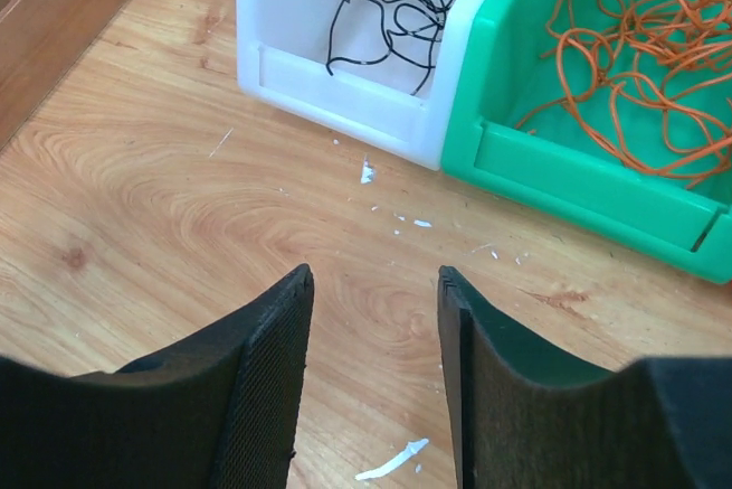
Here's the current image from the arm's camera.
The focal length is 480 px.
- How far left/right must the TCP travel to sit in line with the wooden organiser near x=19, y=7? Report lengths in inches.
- left: 9.0 in
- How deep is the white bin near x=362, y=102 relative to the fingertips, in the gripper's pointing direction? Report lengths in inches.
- 4.1 in
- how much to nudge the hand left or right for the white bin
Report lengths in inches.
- left: 0.4 in
